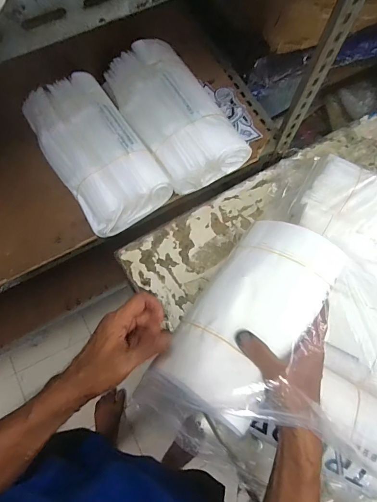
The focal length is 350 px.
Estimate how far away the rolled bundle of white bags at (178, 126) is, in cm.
61.1
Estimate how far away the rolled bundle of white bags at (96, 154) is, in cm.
59.0
